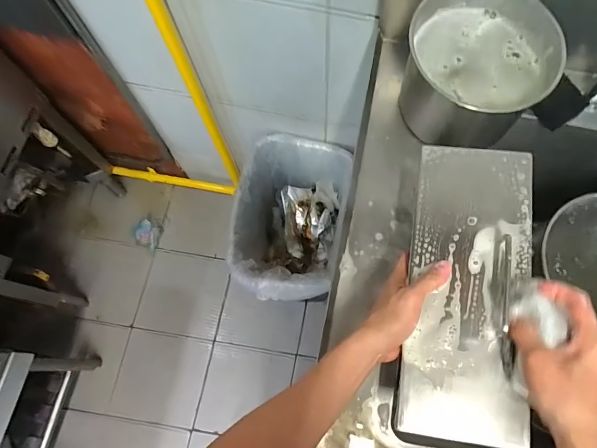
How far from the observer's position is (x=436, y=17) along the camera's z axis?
1.755ft

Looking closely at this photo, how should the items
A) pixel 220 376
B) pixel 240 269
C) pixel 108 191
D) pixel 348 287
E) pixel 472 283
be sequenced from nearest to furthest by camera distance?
pixel 472 283, pixel 348 287, pixel 240 269, pixel 220 376, pixel 108 191

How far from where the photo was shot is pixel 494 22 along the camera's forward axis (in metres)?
0.538

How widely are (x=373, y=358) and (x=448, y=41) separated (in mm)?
444

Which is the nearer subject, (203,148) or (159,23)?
(159,23)

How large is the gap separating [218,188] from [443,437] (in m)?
1.401

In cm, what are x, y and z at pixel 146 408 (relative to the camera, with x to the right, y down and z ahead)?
(-54.9, 68.3, 136.2)

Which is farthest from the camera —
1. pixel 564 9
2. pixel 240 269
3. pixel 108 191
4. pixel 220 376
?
pixel 108 191

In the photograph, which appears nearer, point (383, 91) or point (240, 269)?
point (383, 91)

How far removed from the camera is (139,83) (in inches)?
41.62

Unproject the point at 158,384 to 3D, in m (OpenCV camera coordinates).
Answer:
(-0.516, 0.604, 1.391)

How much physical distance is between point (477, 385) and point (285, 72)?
2.720 ft

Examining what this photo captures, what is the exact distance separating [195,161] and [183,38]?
638mm

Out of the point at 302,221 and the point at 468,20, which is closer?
the point at 468,20

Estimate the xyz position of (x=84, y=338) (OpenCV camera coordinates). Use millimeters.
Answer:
(-718, 397, 1311)

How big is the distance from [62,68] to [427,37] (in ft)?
3.041

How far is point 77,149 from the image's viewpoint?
131.9 cm

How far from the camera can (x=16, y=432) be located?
1121 mm

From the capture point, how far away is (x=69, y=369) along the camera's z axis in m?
1.204

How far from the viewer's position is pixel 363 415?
447mm

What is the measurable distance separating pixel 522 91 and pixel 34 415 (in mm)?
1496

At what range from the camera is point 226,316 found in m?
1.368

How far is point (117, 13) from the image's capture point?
894mm
